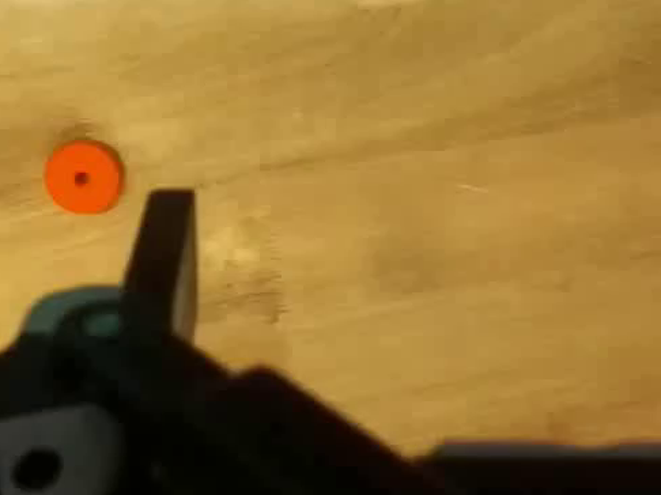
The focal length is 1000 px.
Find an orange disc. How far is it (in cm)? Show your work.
Location: (86, 173)
Opposite edges: (44, 176), (123, 176)
Apparent size = 123 - 44 = 79 px
True size: about 3.9 cm
Distance = focal length * true size / apparent size = 1000 * 3.9 / 79 = 49.4 cm
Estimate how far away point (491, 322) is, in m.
0.523
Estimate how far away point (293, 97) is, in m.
0.498
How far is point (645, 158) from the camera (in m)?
0.511
